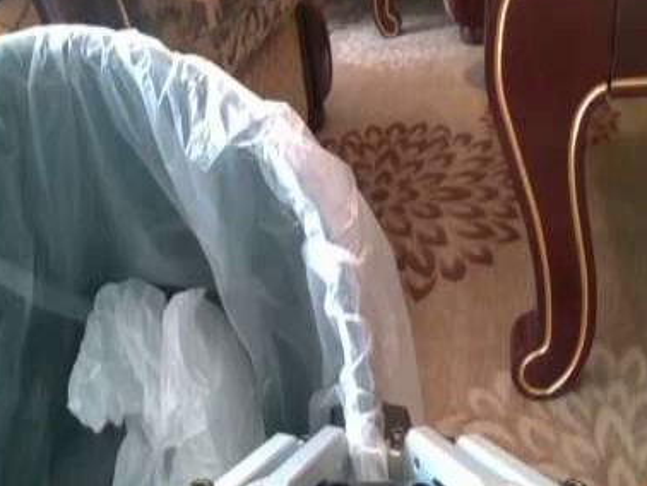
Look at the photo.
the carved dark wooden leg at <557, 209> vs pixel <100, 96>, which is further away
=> As for the carved dark wooden leg at <557, 209> and pixel <100, 96>, the farther away is the carved dark wooden leg at <557, 209>.
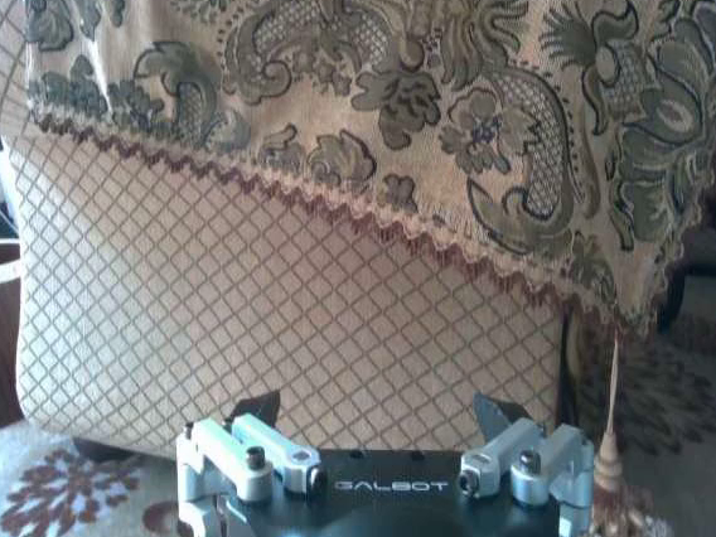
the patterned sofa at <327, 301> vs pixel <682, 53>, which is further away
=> As for the patterned sofa at <327, 301> and pixel <682, 53>, the farther away is the patterned sofa at <327, 301>.
